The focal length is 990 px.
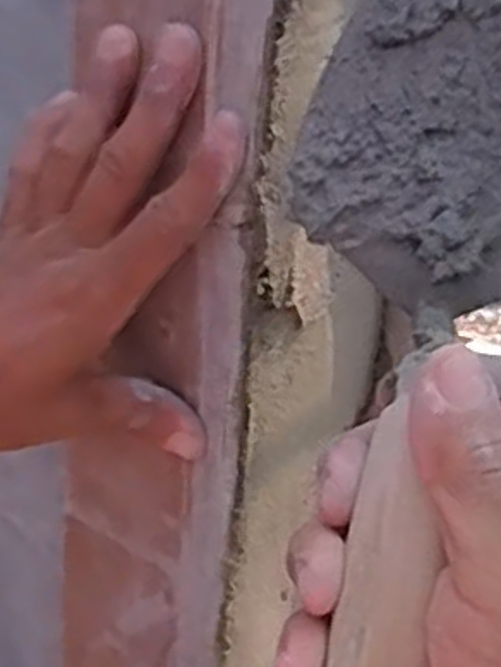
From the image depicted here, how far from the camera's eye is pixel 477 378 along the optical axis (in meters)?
0.227

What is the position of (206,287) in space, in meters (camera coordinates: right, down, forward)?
(-0.016, -0.017, 0.372)

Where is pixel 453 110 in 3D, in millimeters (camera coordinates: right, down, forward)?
(58, -62, 290)

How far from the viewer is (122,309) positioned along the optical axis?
35.7 centimetres

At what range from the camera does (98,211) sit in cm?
36.0

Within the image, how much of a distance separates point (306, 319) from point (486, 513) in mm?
185

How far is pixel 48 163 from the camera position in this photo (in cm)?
37.7

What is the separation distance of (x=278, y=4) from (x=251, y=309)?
101 millimetres

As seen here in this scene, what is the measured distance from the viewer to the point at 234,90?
34.2 centimetres

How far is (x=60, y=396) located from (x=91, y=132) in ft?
0.313

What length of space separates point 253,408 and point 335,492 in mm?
131

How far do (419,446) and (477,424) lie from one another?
0.046 feet

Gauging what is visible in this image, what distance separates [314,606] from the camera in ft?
0.776

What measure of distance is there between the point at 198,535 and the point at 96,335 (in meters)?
0.100

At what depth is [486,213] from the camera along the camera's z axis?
28.4 centimetres

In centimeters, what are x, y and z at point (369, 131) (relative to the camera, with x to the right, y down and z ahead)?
(3.4, -5.6, 28.8)

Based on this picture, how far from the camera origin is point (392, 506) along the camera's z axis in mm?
232

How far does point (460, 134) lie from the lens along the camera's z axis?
0.945 ft
